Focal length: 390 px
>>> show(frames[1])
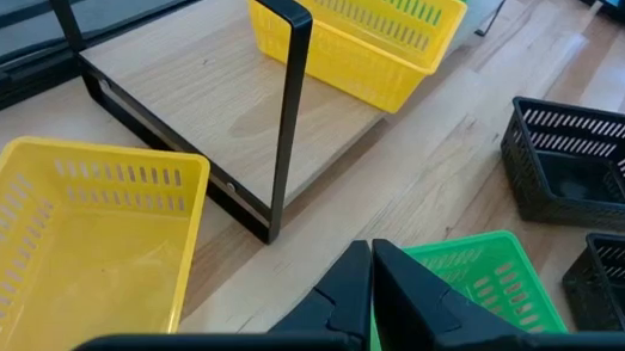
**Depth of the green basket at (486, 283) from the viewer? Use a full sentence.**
The green basket at (486, 283) appears at a camera distance of 266 mm.

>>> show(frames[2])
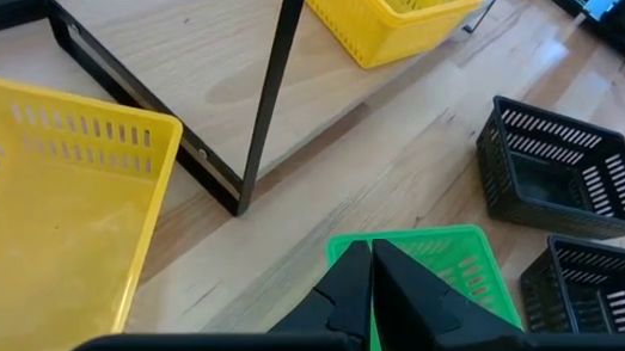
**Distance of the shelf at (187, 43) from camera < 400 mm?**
yes

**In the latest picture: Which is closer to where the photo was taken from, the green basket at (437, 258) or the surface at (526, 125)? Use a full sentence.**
Of the surface at (526, 125) and the green basket at (437, 258), the one nearer the lens is the green basket at (437, 258).

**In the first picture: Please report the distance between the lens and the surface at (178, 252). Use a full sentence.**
From the lens, the surface at (178, 252) is about 265 mm away.

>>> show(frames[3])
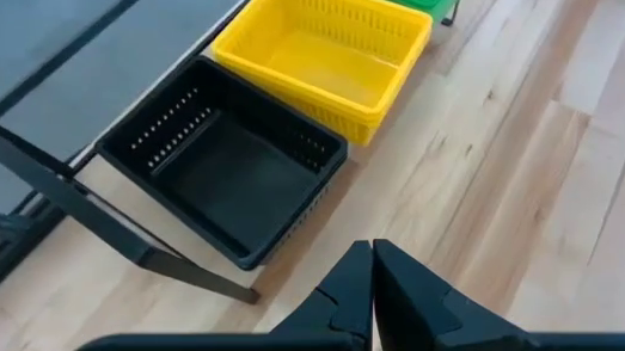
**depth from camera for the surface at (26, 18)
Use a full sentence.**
The estimated depth of the surface at (26, 18) from the camera is 1931 mm.

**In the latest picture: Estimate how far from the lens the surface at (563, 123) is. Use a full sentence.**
The surface at (563, 123) is at a depth of 397 mm.

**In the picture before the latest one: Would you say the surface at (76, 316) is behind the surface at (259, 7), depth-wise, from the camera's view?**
no

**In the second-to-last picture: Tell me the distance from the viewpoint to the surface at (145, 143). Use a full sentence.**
The surface at (145, 143) appears at a camera distance of 245 mm.

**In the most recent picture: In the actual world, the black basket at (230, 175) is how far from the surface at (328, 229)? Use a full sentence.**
The black basket at (230, 175) and the surface at (328, 229) sit about 104 mm from each other.

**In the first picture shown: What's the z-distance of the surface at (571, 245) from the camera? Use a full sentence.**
The surface at (571, 245) lies at roughly 321 mm from the camera.

